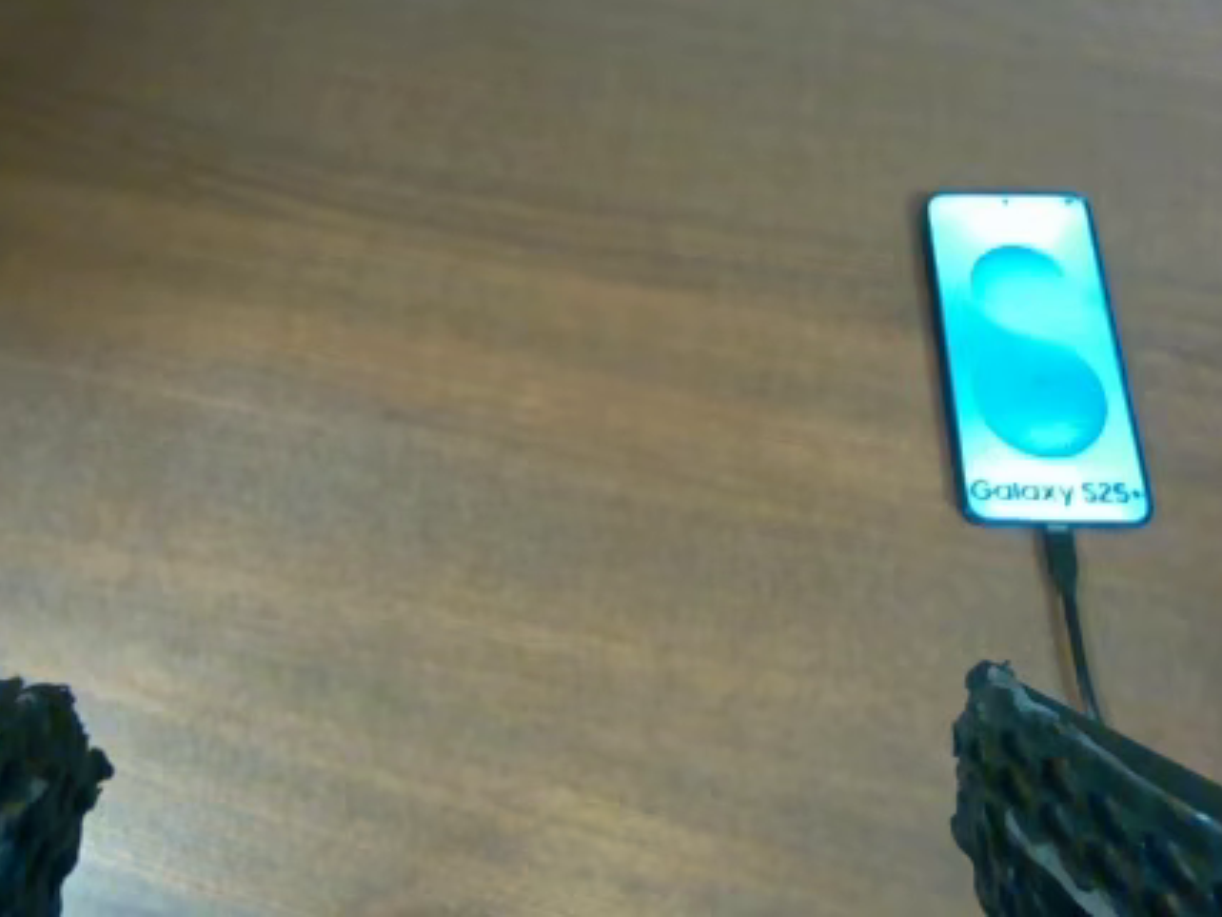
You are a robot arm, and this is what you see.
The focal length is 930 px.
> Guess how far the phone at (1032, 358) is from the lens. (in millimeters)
About 401 millimeters
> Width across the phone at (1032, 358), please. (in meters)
About 0.077 meters
